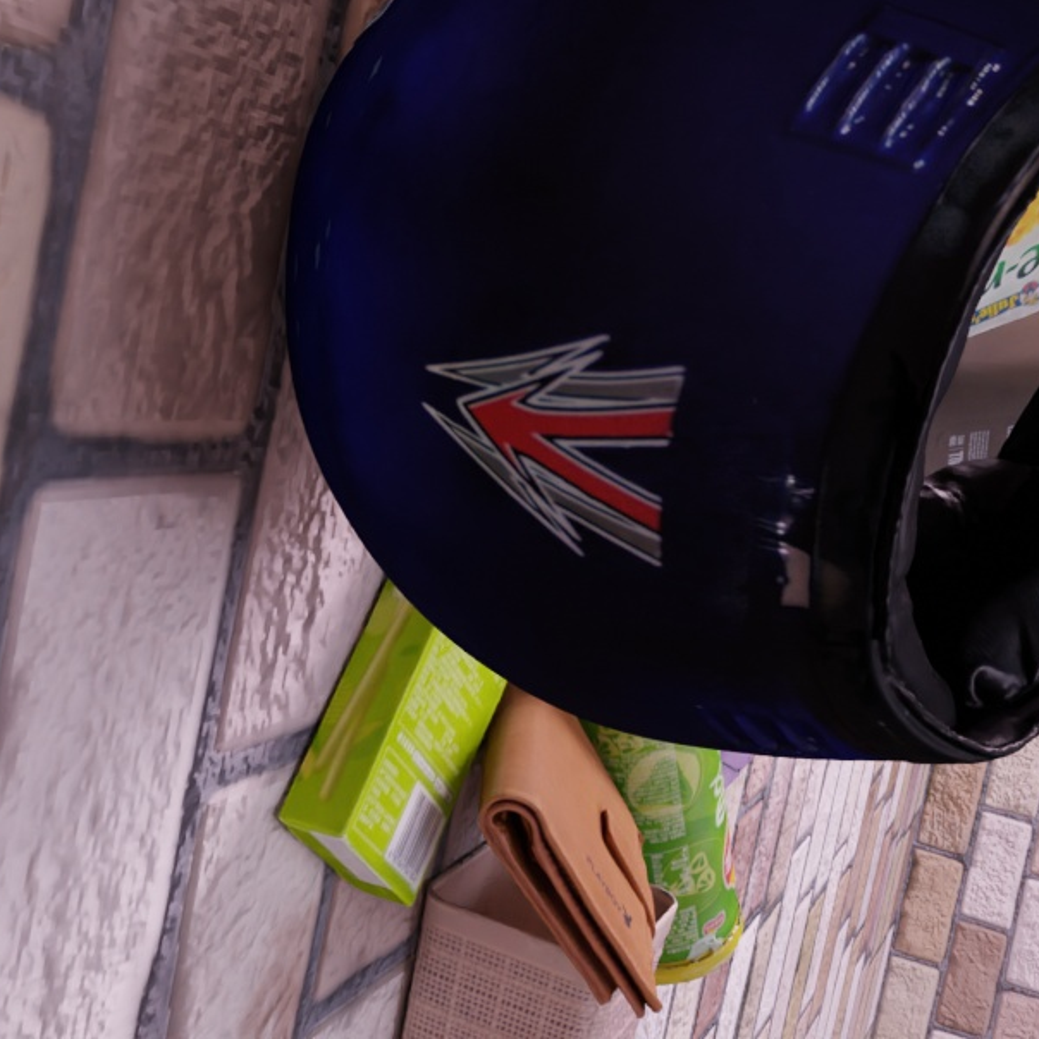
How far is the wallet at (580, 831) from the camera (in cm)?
61.9
